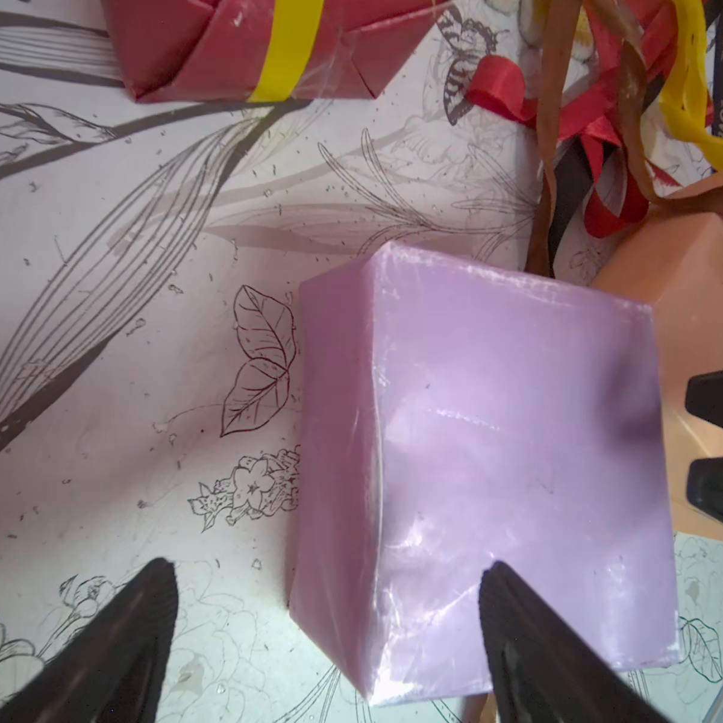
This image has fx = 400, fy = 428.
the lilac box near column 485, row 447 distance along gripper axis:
4.4 cm
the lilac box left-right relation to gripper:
Right
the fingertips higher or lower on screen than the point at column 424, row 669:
Higher
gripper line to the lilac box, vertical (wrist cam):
0.2 cm up
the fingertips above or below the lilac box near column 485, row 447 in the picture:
Below
